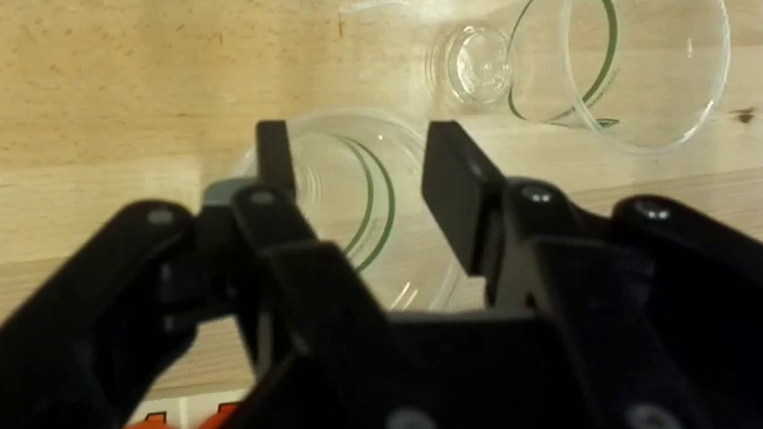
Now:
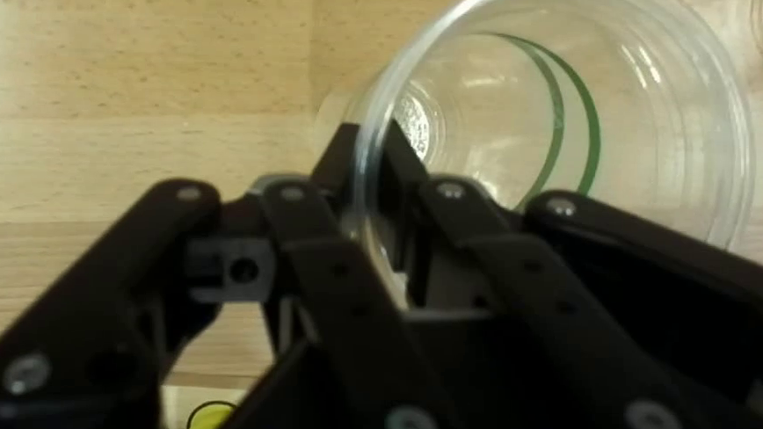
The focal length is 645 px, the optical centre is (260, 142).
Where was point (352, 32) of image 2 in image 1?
[143, 93]
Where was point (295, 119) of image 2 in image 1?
[99, 168]
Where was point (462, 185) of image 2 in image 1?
moved
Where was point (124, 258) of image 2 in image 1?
on the gripper
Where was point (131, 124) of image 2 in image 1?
out of view
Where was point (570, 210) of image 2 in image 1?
on the gripper
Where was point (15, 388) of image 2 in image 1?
on the gripper
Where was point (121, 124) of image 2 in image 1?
out of view
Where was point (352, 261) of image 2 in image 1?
on the gripper
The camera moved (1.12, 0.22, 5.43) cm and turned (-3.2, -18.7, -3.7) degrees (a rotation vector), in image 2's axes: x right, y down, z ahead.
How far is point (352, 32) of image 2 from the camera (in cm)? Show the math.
Same point in image 1: (143, 93)
Lens distortion: small
Corrected for the turn = (143, 93) rotated by (3.2, 18.7, 3.7) degrees = (360, 56)
Shift in y = 56 - 32 = 24 px
Pixels from centre = 56 - 142 = -86 px
Depth = (focal length * move down - pixels from centre * move ahead) / shift = (645 * 0.22 - (-86) * 5.43) / 24 = (141.9 - (-466.98)) / 24 = 608.88 / 24 = 25.4 cm
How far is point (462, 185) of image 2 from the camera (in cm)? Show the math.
Same point in image 1: it moved, so can't triangulate
Estimated depth ~ 13.1 cm
